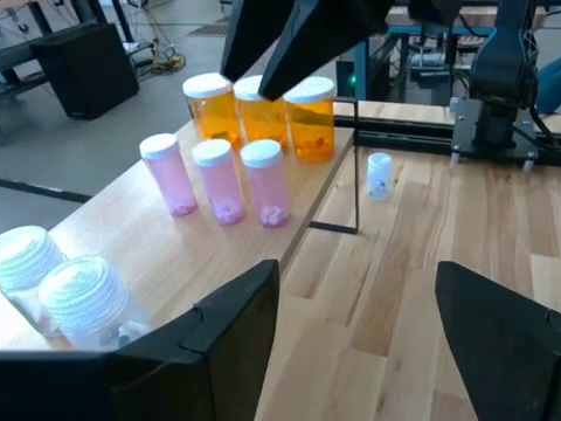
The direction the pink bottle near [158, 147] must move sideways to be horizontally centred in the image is right.
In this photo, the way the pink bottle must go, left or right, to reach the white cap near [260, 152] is right.
